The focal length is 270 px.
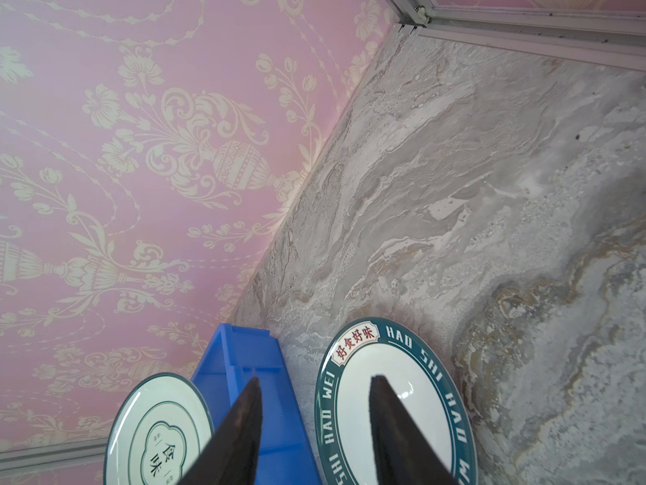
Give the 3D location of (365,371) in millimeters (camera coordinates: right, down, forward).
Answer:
(46, 131, 301)

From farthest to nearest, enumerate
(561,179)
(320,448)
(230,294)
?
(230,294) > (320,448) > (561,179)

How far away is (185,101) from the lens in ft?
1.236

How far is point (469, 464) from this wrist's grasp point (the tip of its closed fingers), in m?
0.181

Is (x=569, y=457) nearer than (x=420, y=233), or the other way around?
(x=569, y=457)

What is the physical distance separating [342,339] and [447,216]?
0.171 m

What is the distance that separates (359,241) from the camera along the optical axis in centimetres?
35.7

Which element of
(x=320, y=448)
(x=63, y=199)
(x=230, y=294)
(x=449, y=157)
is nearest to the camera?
(x=449, y=157)

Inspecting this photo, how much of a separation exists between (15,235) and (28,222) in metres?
0.029

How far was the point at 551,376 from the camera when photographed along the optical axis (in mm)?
191

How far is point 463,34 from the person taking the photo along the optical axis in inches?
12.16

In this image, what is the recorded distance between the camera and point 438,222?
278 millimetres

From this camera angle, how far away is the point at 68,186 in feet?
1.250

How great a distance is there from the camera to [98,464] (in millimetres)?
750

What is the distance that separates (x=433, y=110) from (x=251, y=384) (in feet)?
1.057

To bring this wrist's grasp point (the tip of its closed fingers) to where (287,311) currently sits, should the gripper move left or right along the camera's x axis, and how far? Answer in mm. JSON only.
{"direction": "left", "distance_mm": 54}

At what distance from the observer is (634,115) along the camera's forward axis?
0.609ft

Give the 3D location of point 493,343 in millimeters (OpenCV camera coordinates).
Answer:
(134, 74, 221)

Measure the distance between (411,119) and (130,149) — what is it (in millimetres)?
392

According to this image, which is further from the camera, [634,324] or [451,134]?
[451,134]

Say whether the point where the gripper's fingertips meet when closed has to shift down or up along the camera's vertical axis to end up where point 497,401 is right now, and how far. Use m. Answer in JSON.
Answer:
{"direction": "down", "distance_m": 0.062}

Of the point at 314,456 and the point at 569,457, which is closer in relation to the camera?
the point at 569,457

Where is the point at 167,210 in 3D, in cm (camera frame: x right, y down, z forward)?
(-26.7, -5.1, 45.8)

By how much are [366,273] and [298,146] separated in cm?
26.2

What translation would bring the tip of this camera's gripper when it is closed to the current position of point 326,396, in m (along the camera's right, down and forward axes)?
(0.008, 0.121, 0.230)

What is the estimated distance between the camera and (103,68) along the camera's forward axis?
0.324 metres

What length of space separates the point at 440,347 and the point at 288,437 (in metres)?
0.210
